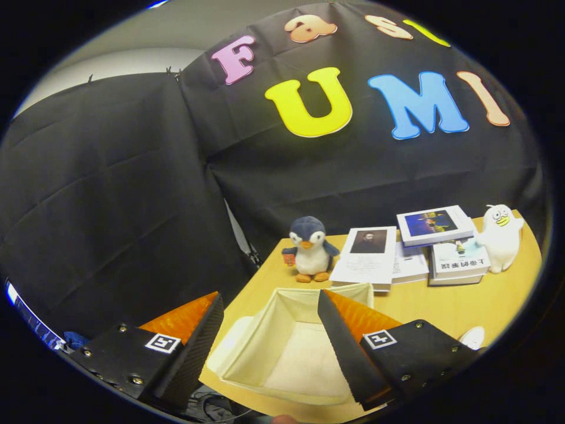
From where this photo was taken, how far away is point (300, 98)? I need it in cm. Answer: 66.9 cm
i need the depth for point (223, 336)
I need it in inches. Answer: 17.5 in
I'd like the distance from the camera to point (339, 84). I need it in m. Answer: 0.575 m
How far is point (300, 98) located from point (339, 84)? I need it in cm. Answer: 18.0 cm
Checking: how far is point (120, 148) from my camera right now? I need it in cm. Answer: 51.9 cm
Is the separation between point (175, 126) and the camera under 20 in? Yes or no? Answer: no
